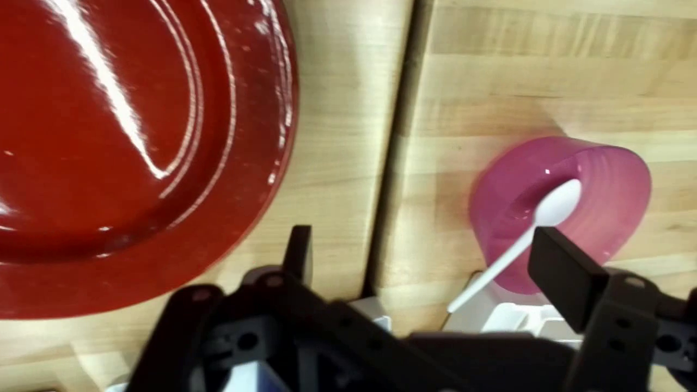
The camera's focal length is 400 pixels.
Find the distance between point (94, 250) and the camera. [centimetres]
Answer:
around 22.7 centimetres
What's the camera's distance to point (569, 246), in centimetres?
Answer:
around 13.8 centimetres
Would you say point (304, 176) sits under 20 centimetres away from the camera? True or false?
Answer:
false
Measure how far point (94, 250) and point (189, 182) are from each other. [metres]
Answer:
around 0.067 metres
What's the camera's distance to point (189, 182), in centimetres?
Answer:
around 22.4 centimetres
